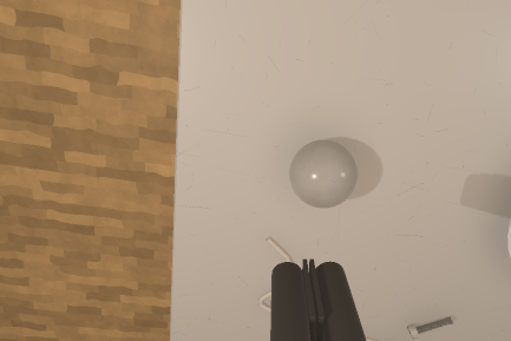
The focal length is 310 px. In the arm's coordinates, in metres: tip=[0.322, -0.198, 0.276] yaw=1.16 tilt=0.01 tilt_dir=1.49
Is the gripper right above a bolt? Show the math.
Bolt: at (427, 327)
Spot straight below the gripper: (285, 142)
Offset right in the picture ≈ 0.164 m
Offset up in the picture ≈ -0.213 m
Picture right, in the arm's axes = (cos(yaw), sin(yaw)) = (cos(1.16), sin(1.16)) = (0.399, 0.917)
Picture up, in the arm's axes = (-sin(yaw), cos(yaw)) = (-0.917, 0.399)
Move = offset right × picture right + offset up × picture up = 0.164 × (0.399, 0.917) + (-0.213) × (-0.917, 0.399) = (0.261, 0.065) m
Goal = tip + move = (0.322, -0.198) + (0.261, 0.065) = (0.583, -0.133) m
Distance to move = √(0.261² + 0.065²) = 0.269 m
Lined up (within 0.02 m)? 0.269 ≥ 0.02, so no
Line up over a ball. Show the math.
Ball: at (323, 174)
Spot straight below the gripper: (285, 142)
Offset right in the picture ≈ 0.027 m
Offset up in the picture ≈ -0.009 m
Picture right, in the arm's axes = (cos(yaw), sin(yaw)) = (cos(1.16), sin(1.16)) = (0.399, 0.917)
Picture up, in the arm's axes = (-sin(yaw), cos(yaw)) = (-0.917, 0.399)
Move = offset right × picture right + offset up × picture up = 0.027 × (0.399, 0.917) + (-0.009) × (-0.917, 0.399) = (0.019, 0.021) m
Goal = tip + move = (0.322, -0.198) + (0.019, 0.021) = (0.341, -0.177) m
Distance to move = √(0.019² + 0.021²) = 0.028 m
Lined up before moving (within 0.02 m)? 0.028 ≥ 0.02, so no
